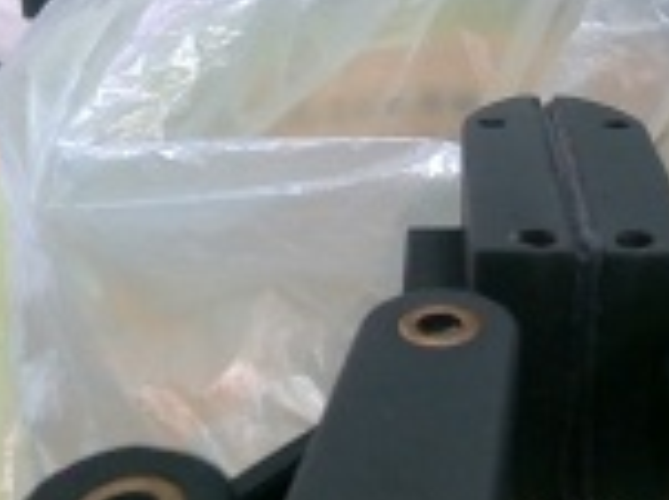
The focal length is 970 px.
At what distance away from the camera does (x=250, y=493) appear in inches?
2.78

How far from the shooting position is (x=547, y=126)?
0.120m

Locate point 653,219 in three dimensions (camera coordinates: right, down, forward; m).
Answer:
(0.031, -0.003, 0.091)

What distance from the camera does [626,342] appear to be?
0.087m

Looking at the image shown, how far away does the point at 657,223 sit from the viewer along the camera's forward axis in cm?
9.0

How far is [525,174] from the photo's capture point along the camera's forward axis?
0.333ft

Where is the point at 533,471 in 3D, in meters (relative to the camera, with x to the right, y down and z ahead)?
(0.019, 0.021, 0.092)

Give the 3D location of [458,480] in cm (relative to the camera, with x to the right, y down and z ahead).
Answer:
(0.8, 1.5, 6.1)

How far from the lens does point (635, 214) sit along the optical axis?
0.092 meters

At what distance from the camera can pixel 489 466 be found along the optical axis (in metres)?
0.062

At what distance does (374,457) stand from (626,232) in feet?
0.127

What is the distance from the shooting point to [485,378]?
71mm

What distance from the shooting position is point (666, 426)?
0.085m
